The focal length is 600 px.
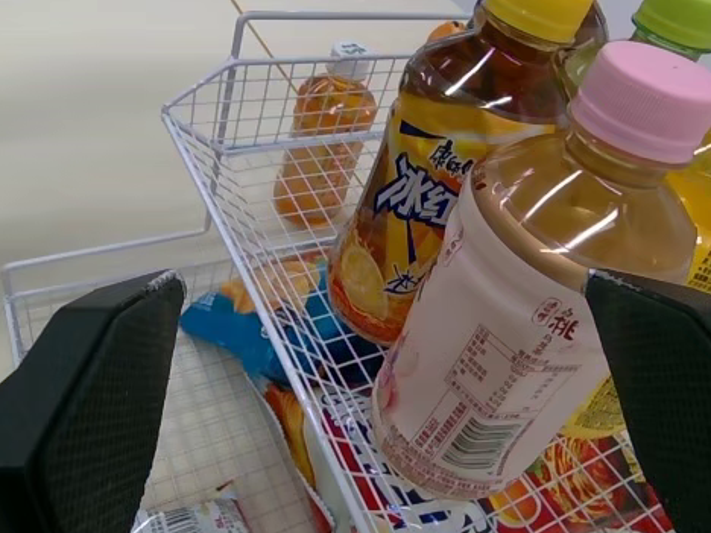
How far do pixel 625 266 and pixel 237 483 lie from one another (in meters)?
0.28

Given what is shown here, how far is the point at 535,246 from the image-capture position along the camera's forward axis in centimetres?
14.2

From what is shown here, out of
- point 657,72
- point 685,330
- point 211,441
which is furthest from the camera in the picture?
point 211,441

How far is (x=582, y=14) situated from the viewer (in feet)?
0.56

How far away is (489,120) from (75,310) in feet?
0.46

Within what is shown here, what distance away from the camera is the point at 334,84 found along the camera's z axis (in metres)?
0.41

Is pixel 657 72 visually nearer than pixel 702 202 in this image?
Yes

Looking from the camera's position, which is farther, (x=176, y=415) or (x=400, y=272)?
(x=176, y=415)

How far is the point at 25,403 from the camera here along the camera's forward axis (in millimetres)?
62

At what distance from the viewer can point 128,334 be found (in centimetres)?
7.7

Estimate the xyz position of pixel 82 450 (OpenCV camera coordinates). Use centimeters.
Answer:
(-3.0, 2.0, 6.5)

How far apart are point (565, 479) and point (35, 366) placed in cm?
24.9

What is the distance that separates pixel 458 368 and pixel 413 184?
6.5 cm

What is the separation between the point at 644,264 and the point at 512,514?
0.17 meters

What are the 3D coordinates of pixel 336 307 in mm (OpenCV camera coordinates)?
(-8, 18, 257)

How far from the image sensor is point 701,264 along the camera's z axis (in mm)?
184

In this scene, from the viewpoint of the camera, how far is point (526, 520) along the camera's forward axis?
10.72 inches

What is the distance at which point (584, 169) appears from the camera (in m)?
0.15

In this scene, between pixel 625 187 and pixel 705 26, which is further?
pixel 705 26

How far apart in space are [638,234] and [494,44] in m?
0.08

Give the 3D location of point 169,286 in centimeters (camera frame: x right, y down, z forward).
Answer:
(-3.0, 0.3, 9.6)

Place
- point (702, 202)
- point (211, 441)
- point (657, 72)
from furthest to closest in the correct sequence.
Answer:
point (211, 441) > point (702, 202) > point (657, 72)

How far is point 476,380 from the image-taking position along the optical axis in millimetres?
169
